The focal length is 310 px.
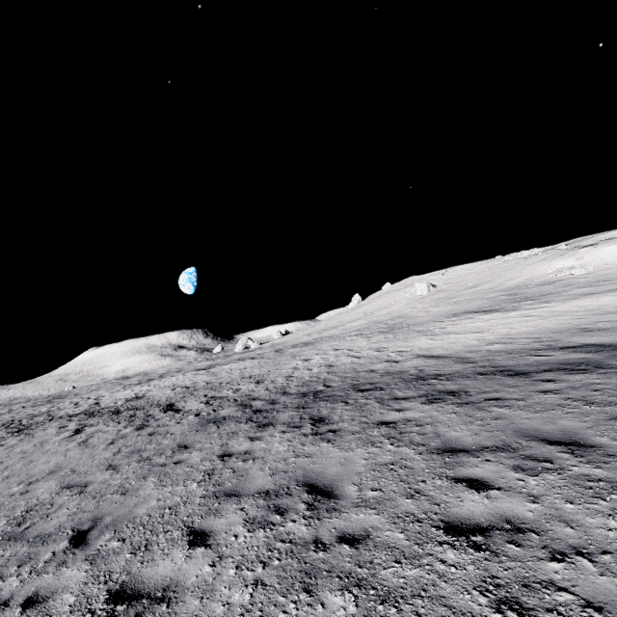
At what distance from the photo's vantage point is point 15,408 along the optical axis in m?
46.1

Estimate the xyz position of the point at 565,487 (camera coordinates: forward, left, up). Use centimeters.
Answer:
(402, -335, -233)

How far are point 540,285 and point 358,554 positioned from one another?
34766mm

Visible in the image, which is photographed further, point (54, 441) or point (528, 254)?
point (528, 254)

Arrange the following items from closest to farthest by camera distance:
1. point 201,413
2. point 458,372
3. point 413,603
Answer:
1. point 413,603
2. point 458,372
3. point 201,413

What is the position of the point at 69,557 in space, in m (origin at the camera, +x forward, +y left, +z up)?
(4.71, 3.65, -3.81)

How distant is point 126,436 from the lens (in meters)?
12.3

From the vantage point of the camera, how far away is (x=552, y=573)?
2875 mm

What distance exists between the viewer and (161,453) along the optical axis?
9055 millimetres

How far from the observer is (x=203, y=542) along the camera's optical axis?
442 centimetres

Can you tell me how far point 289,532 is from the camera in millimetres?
4242

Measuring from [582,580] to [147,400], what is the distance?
80.9 ft

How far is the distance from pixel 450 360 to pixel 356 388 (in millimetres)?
4843

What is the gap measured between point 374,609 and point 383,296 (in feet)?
216

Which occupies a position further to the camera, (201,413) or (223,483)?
(201,413)

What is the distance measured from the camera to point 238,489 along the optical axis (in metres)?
5.83

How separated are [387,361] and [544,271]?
2847 centimetres

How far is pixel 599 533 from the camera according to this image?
321 cm

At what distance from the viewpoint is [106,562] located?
4410mm

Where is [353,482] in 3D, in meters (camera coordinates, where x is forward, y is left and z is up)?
(5.22, -0.76, -2.95)

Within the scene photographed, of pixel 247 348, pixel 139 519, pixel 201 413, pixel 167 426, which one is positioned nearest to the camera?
pixel 139 519

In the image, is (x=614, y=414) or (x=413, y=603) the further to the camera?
(x=614, y=414)

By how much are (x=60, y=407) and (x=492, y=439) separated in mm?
40215
